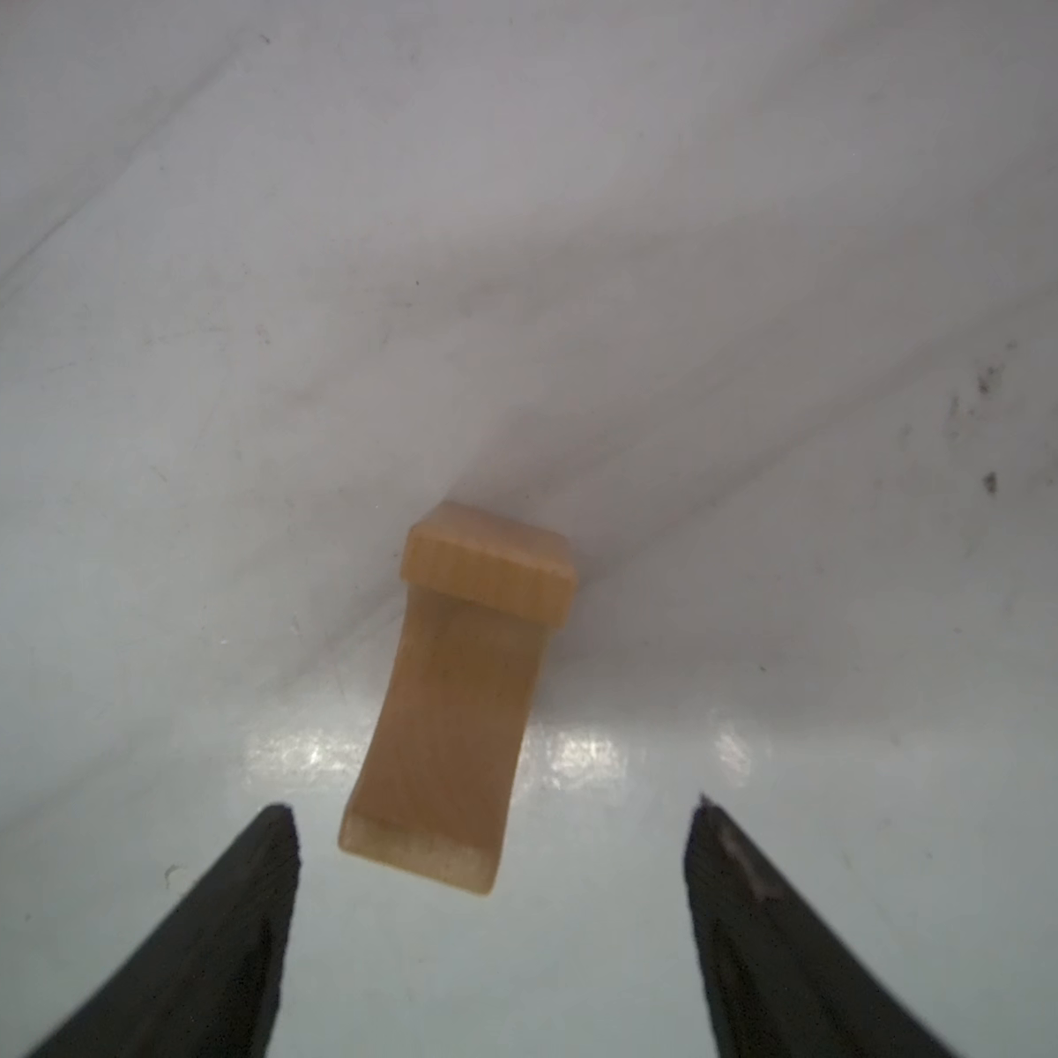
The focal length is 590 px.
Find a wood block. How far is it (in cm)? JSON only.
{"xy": [488, 570], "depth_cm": 9.9}
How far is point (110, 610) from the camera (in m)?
0.138
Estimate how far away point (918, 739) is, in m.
0.126
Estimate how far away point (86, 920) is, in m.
0.149
